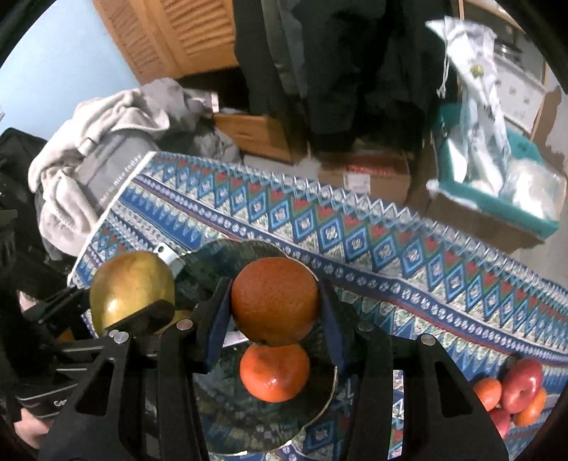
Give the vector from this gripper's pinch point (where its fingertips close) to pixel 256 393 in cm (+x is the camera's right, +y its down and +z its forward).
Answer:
(-1.7, 10.7, 2.3)

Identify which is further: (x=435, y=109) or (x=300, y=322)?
(x=435, y=109)

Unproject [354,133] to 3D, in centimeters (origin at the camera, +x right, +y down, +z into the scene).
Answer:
(26.4, -31.8, 64.4)

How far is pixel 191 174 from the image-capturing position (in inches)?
14.67

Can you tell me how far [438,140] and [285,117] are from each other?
0.467 meters

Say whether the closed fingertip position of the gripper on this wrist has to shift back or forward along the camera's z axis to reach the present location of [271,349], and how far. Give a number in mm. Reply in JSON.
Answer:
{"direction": "forward", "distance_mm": 40}

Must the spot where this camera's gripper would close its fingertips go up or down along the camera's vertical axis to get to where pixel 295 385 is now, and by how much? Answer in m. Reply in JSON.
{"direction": "down", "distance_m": 0.097}

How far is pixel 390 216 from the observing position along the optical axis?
241 mm

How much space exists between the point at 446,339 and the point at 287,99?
21.49 inches

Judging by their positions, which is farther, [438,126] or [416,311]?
[438,126]

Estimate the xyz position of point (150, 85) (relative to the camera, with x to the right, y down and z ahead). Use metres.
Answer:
(-0.445, -0.517, 0.565)

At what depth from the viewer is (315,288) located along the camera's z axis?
10.4cm

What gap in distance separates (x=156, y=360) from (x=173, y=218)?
32.8cm

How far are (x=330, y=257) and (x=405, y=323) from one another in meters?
0.116

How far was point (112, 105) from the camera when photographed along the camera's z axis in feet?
1.198

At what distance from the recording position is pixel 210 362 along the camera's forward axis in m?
0.065

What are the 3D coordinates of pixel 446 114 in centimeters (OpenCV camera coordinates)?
(37.1, -24.8, 31.3)

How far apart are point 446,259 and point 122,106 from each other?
0.689 meters

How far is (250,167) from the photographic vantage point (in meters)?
0.333

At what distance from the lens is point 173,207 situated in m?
0.362

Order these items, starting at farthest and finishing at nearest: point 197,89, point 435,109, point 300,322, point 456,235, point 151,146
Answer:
1. point 197,89
2. point 151,146
3. point 435,109
4. point 456,235
5. point 300,322

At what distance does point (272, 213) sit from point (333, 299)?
212 mm

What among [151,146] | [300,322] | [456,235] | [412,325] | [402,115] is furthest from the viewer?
[151,146]

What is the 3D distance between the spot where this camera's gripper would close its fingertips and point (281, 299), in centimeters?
3.6

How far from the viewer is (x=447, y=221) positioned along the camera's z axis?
336 mm

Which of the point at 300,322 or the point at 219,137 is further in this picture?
the point at 219,137

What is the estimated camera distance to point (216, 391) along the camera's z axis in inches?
7.94
